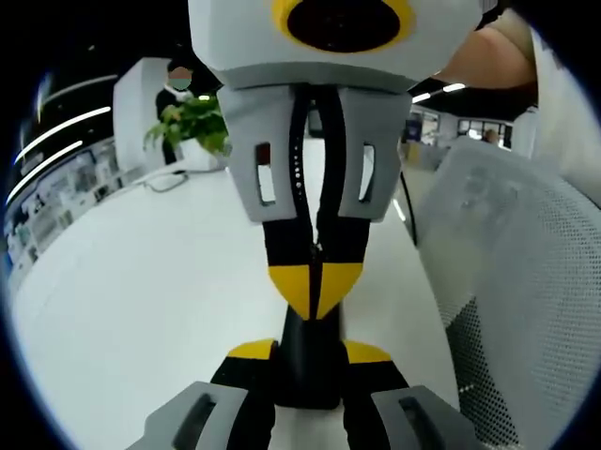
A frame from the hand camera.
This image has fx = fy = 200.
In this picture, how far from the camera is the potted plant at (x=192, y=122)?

45.5 cm

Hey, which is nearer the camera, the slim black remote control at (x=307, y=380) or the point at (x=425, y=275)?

the slim black remote control at (x=307, y=380)

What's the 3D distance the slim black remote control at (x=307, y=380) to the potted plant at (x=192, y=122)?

68.4 cm

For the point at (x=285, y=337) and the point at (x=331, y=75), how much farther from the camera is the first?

6.7 cm

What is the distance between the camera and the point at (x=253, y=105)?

6.5 cm

